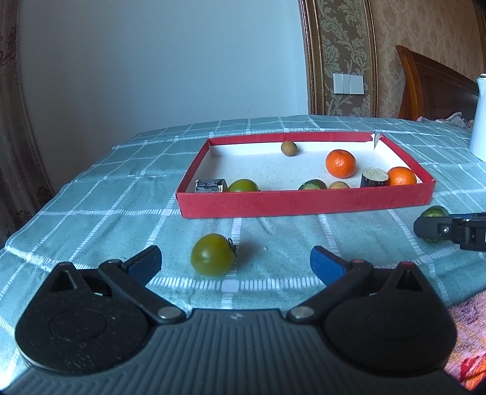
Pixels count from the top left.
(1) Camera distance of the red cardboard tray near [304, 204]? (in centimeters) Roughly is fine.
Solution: 22 cm
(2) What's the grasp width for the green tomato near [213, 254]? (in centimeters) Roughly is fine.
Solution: 3 cm
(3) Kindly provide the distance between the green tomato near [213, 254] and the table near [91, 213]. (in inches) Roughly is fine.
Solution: 9 in
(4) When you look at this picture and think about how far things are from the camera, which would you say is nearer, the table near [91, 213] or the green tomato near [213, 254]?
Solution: the green tomato
